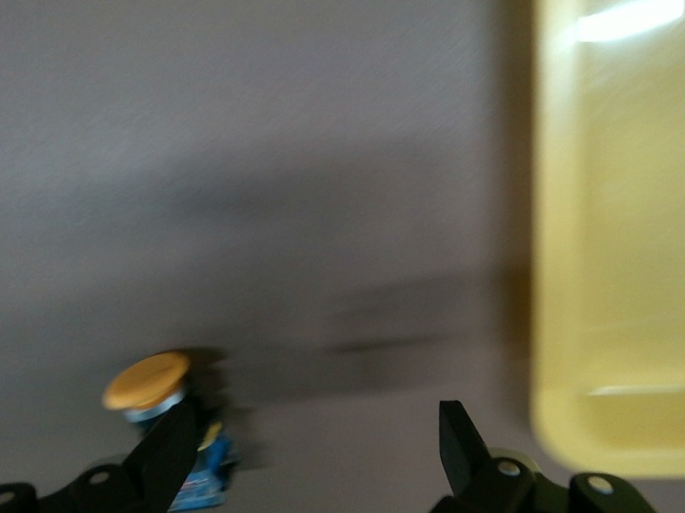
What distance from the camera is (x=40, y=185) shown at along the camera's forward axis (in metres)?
0.199

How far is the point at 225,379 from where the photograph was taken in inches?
8.79

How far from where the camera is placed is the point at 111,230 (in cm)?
20.3

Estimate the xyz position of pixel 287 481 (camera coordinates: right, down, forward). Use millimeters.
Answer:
(-34, 130, 240)

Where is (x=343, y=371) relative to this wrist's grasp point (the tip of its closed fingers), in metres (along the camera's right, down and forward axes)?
(0.010, -0.001, 0.050)

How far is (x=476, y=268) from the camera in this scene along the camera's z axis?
188 mm

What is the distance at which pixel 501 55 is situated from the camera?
0.161 metres

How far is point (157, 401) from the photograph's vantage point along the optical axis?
19.8 cm

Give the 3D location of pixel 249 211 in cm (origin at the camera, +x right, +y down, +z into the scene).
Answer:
(-4.4, -2.2, 19.3)

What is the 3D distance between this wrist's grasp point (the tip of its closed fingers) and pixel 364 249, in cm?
7.3

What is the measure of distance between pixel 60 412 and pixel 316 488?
0.157 m

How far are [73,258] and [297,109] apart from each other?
138mm

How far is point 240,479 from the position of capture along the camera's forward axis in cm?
24.3

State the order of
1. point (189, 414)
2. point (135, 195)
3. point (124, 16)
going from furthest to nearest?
point (135, 195) > point (124, 16) > point (189, 414)

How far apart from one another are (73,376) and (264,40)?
209 mm

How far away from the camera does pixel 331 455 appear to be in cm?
23.1

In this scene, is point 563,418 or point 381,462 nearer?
point 563,418

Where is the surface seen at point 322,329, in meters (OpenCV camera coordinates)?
(-0.011, 0.036, 0.207)

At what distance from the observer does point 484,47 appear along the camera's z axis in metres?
0.161

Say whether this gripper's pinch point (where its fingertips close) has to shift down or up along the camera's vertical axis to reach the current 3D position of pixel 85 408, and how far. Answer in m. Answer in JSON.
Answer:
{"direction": "down", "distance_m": 0.028}

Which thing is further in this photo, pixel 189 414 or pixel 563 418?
pixel 563 418

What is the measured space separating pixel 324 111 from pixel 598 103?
0.363ft

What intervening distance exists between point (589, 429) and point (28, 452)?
31.6 centimetres

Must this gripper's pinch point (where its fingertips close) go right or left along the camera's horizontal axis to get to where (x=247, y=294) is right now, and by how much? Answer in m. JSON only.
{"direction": "left", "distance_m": 0.037}

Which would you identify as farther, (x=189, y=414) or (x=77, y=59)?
(x=77, y=59)

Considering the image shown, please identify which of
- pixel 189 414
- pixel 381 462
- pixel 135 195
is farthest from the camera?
pixel 381 462
